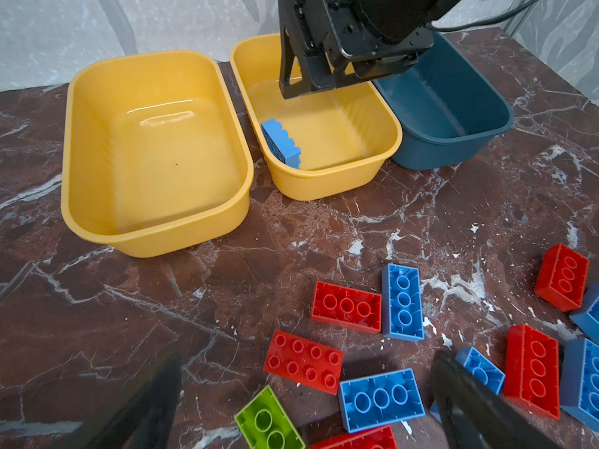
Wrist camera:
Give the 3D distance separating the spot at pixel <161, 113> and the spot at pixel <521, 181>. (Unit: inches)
20.4
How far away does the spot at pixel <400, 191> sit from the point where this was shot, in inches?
13.0
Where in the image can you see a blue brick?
<381, 400>
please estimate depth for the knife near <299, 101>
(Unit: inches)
not in view
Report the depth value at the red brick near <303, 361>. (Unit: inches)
8.5
